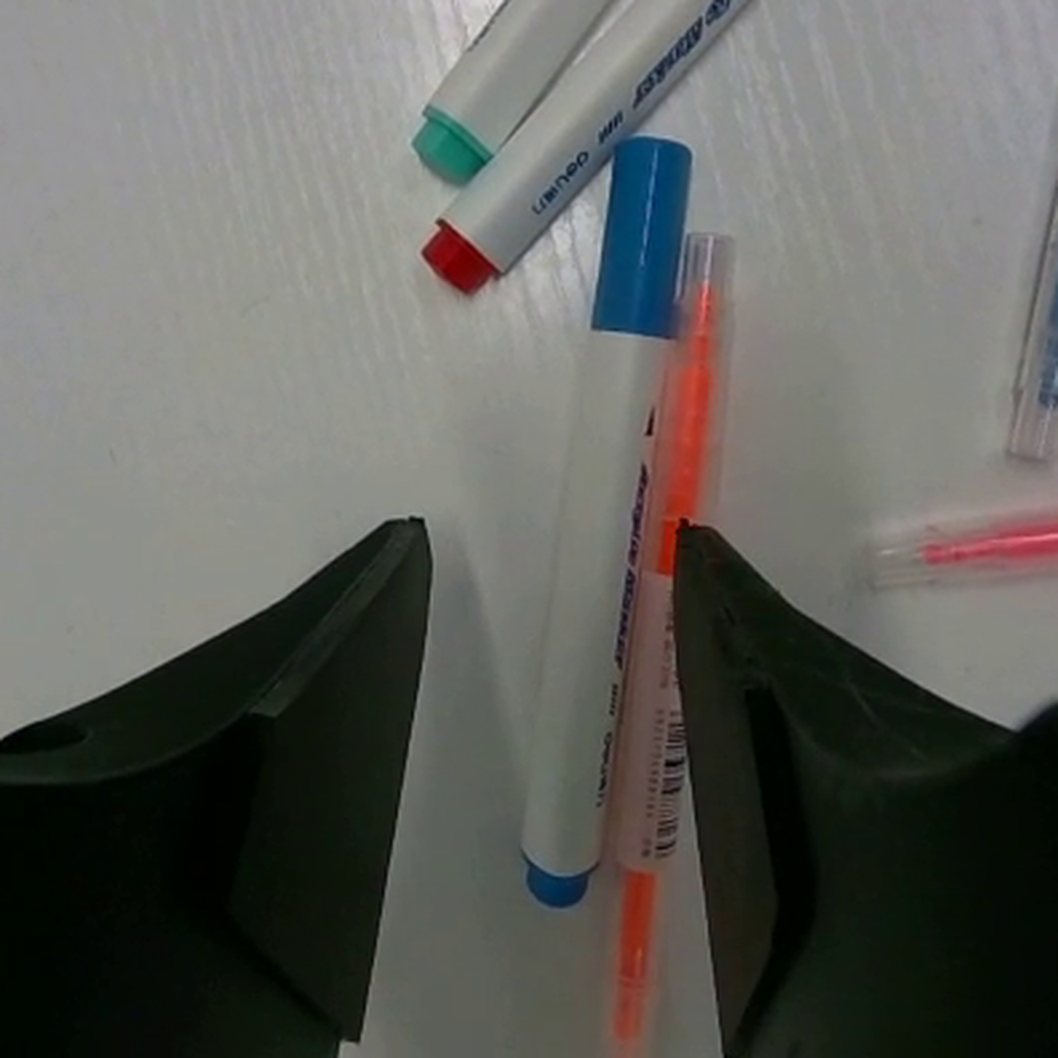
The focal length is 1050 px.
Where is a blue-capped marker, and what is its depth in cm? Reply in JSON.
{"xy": [607, 476], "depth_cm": 16.8}
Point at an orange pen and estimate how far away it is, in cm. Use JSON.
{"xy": [647, 784], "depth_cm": 17.0}
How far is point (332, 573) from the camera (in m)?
0.123
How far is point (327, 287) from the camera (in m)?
0.168
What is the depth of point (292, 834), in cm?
8.8
